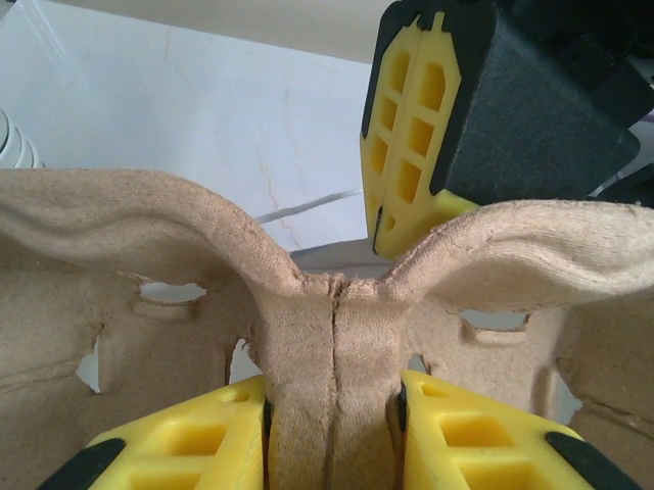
Question: Tell me the distance from the camera to pixel x=48, y=403. Round it.
Answer: about 11 cm

Question: what depth is the brown pulp cup carrier near x=153, y=236 at
Round it.
Answer: about 8 cm

Question: Is it pixel x=174, y=96 or pixel x=517, y=278 that's closer to the camera?
Answer: pixel x=517, y=278

Question: Kindly provide the distance between the brown pulp cup carrier near x=153, y=236 and pixel x=560, y=132. Round it.
Answer: about 9 cm

Question: From where this photo was taken, how far away is pixel x=79, y=312? Round it.
Answer: about 11 cm

